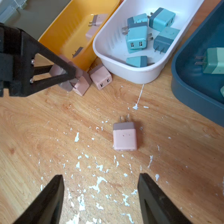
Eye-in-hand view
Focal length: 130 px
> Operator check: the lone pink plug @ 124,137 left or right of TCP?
Right!
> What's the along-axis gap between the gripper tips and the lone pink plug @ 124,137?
It's 11.7cm.
